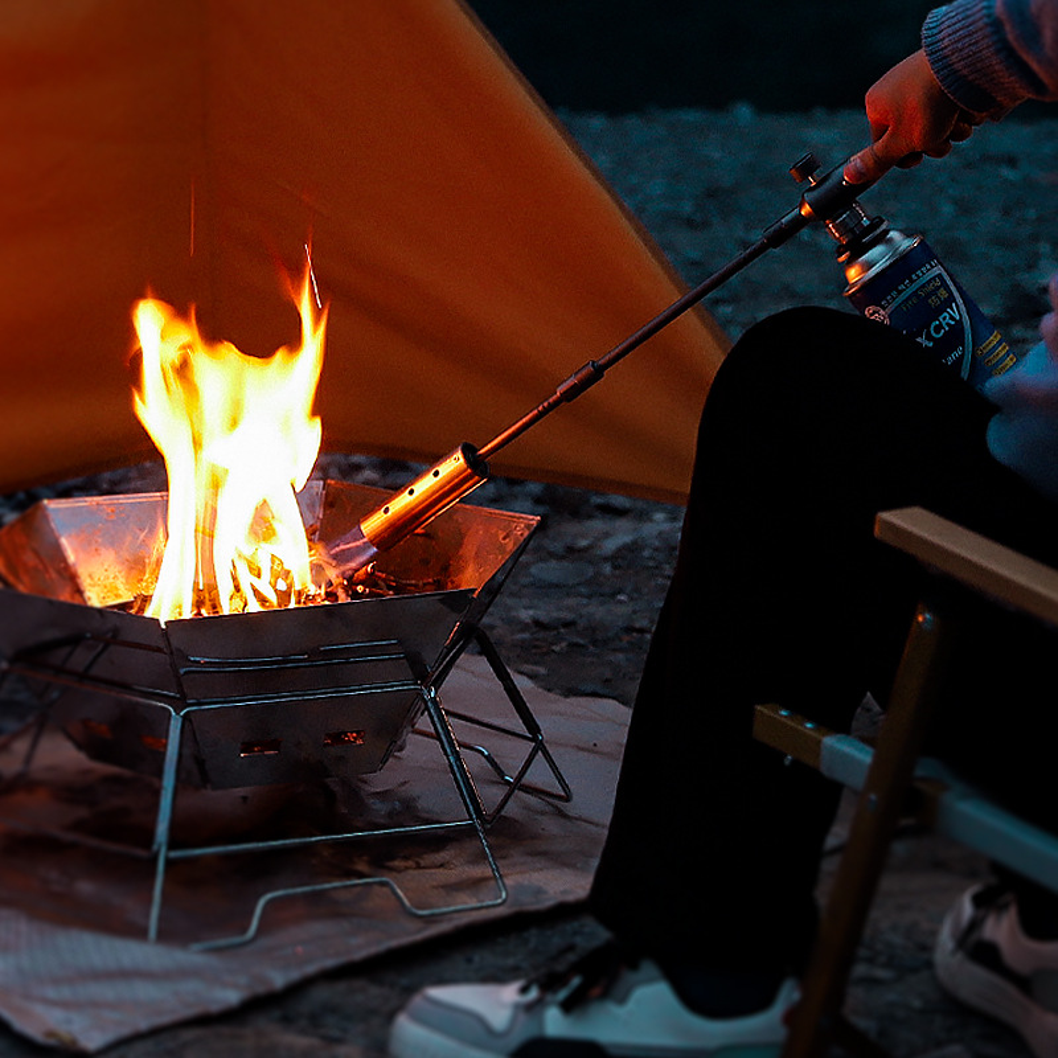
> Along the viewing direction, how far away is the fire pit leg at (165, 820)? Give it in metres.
1.42
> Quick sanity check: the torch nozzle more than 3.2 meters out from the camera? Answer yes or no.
no
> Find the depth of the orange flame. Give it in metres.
1.61
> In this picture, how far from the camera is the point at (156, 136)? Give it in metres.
1.65
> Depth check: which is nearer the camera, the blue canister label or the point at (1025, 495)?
point at (1025, 495)
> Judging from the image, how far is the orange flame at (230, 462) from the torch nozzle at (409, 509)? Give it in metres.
0.15
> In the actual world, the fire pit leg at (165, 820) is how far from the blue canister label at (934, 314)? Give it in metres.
0.62
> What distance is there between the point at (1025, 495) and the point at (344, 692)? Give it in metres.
0.49
